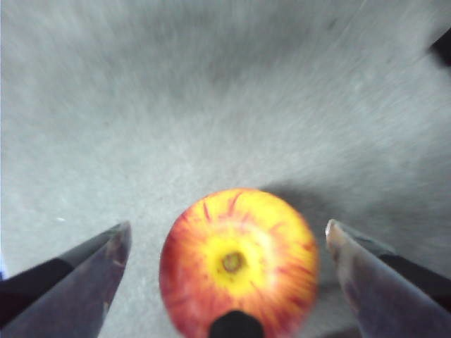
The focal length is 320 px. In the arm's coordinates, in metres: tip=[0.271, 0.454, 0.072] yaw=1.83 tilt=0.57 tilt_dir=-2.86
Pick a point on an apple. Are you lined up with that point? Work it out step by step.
Apple: at (238, 260)
Going straight down, the gripper lands at: (230, 229)
Offset right in the picture ≈ 0.003 m
Offset up in the picture ≈ -0.012 m
Picture right, in the arm's axes = (cos(yaw), sin(yaw)) = (cos(1.83), sin(1.83)) = (-0.256, 0.967)
Picture up, in the arm's axes = (-sin(yaw), cos(yaw)) = (-0.967, -0.256)
Move = offset right × picture right + offset up × picture up = 0.003 × (-0.256, 0.967) + (-0.012) × (-0.967, -0.256) = (0.011, 0.006) m
New position = tip + move = (0.271, 0.454) + (0.011, 0.006) = (0.282, 0.460) m
Distance to move = √(0.011² + 0.006²) = 0.013 m
Lined up (within 0.02 m)? 0.013 < 0.02, so yes
